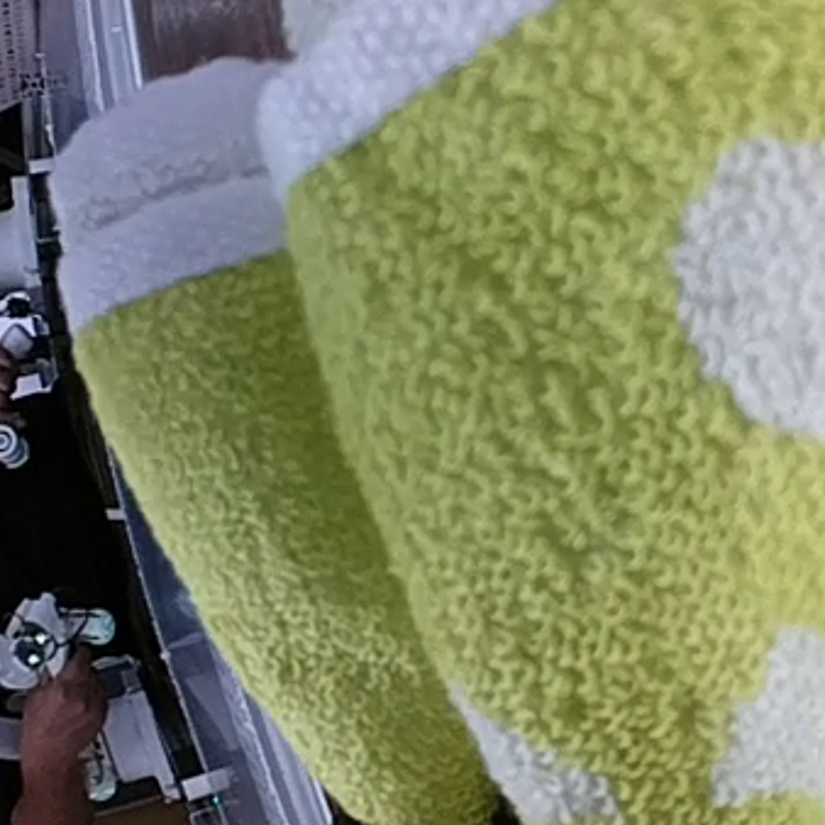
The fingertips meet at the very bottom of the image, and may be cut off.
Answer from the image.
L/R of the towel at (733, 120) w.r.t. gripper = right
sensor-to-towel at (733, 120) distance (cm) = 4
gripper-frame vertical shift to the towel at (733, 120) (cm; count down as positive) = -8
